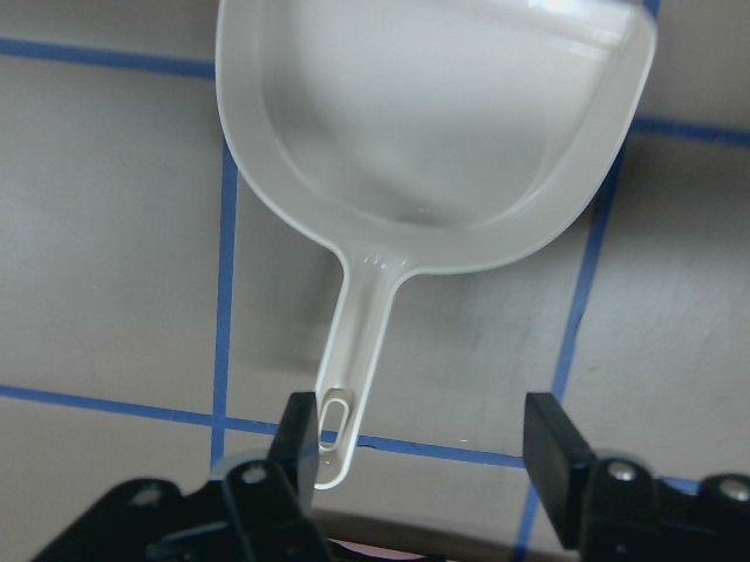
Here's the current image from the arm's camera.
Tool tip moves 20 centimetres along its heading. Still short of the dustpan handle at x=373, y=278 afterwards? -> No.
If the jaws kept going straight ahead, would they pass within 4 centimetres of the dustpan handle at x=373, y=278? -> Yes.
